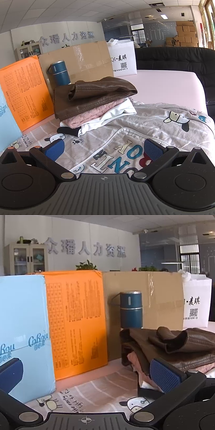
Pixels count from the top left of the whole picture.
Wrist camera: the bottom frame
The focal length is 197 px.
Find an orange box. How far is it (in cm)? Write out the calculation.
Pixel: (78, 320)
Endpoints: (70, 270), (85, 372)
Size in pixels = sqrt((85 - 70)^2 + (372 - 270)^2) = 103 px
Physical size: about 28.7 cm
Distance = focal length * physical size / size in pixels = 197 * 28.7 / 103 = 54.9 cm
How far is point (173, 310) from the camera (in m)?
0.73
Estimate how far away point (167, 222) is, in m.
4.82
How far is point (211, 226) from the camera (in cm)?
449.7
